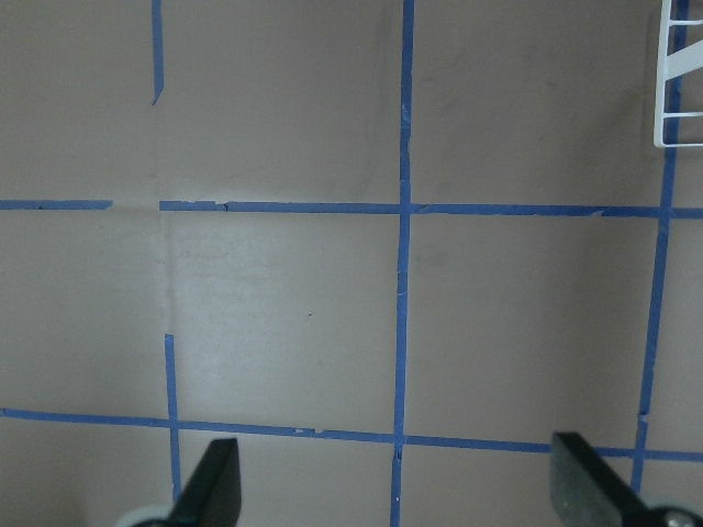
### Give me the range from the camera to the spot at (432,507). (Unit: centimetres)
Approximately 53.7 centimetres.

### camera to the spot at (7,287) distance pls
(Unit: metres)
That's 0.557 metres.

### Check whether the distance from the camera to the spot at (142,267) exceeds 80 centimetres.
Nope.

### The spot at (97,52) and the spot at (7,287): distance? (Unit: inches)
Roughly 10.7 inches in a straight line.

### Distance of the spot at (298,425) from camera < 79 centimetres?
Yep.

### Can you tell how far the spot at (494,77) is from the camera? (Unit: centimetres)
Maybe 46.6 centimetres.

